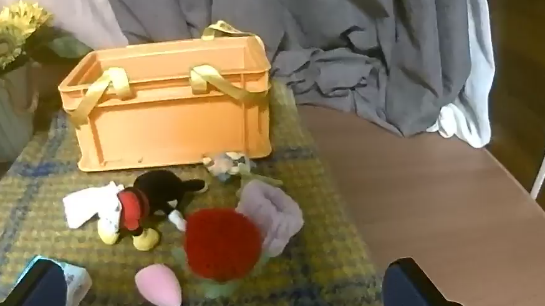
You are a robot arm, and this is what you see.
Which item is narrower across in real life, the red woolly ball or the pink egg-shaped sponge?
=> pink egg-shaped sponge
What camera-frame translation would place the red woolly ball at (222, 242) exactly where the pink egg-shaped sponge at (160, 285) is (left/right, up/down, forward/back)? (in metres) Roughly is fine.
=> 0.06 to the left, then 0.04 down, then 0.01 back
